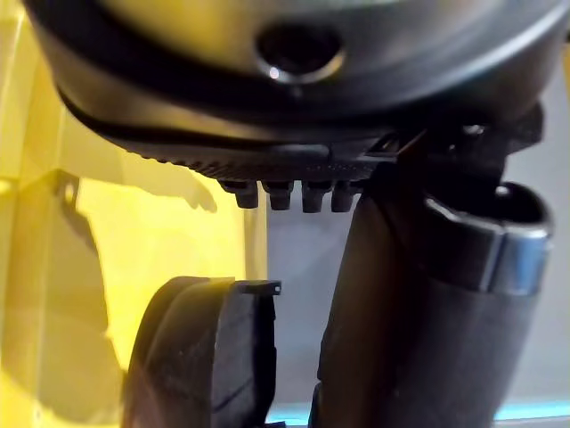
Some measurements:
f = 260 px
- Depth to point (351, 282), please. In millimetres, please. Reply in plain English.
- That's 64 millimetres.
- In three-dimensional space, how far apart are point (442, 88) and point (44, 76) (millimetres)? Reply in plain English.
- It comes to 119 millimetres.
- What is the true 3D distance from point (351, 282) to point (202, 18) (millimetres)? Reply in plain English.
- Around 57 millimetres.
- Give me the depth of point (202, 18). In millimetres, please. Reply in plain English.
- Looks like 38 millimetres.
